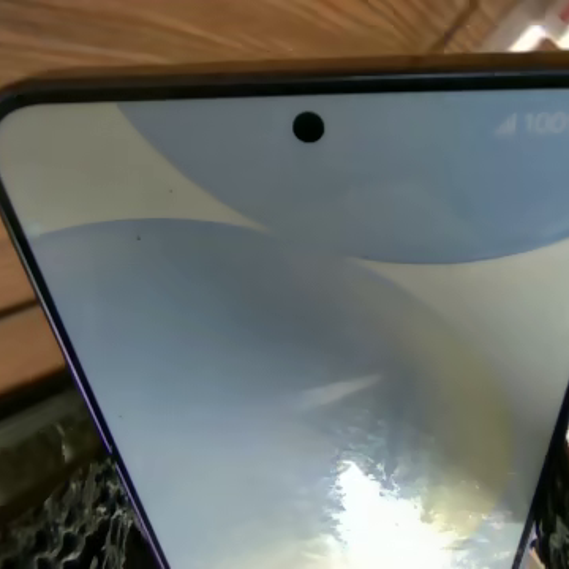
| Vertical TCP aim correction toward the phone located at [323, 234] (wrist cam) | up |
